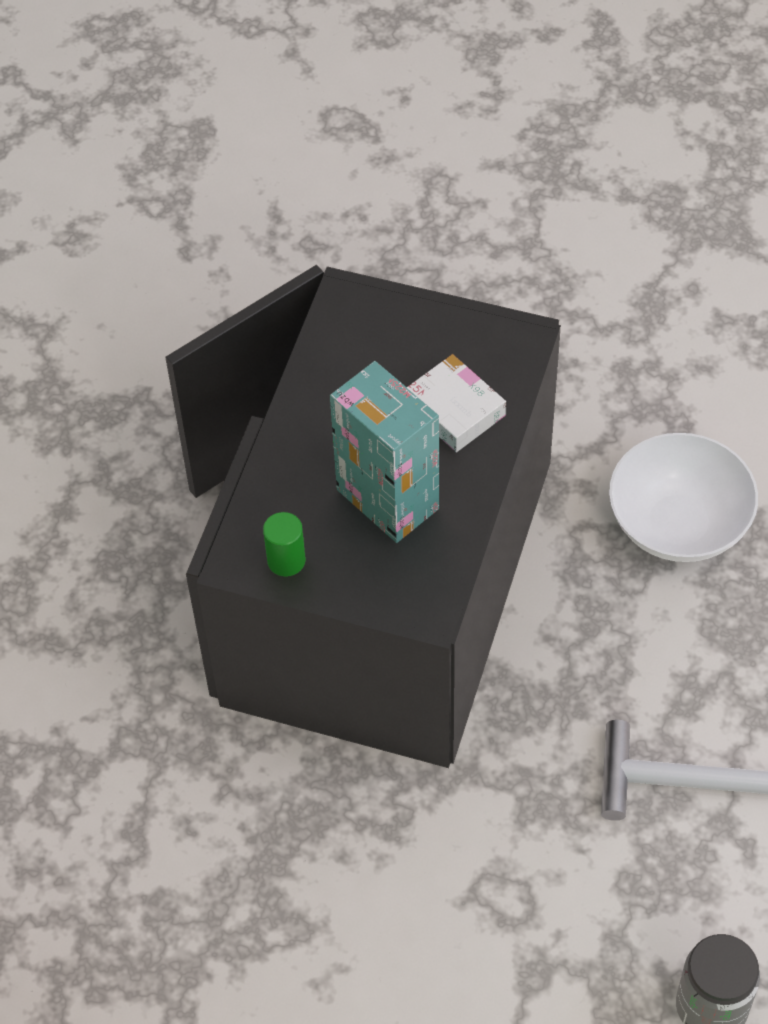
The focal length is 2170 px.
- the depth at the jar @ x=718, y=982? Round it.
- about 7 feet
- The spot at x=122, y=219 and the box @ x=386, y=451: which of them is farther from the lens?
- the spot at x=122, y=219
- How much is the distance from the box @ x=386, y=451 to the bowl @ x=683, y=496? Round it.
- about 2 feet
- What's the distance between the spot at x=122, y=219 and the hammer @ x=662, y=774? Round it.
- about 3 feet
